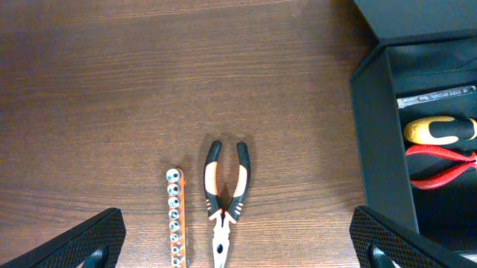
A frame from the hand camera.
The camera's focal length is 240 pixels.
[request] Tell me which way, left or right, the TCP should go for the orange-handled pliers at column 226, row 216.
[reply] left
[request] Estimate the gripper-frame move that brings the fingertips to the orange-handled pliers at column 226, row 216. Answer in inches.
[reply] left by 0.5; down by 5.1; forward by 5.2
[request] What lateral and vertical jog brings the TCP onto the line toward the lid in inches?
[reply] right by 6.3; up by 2.7
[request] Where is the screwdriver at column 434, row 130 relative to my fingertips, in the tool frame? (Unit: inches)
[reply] right by 8.1; down by 1.3; forward by 6.1
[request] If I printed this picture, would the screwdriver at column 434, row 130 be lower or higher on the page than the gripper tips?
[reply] higher
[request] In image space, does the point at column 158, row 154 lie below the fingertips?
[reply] no
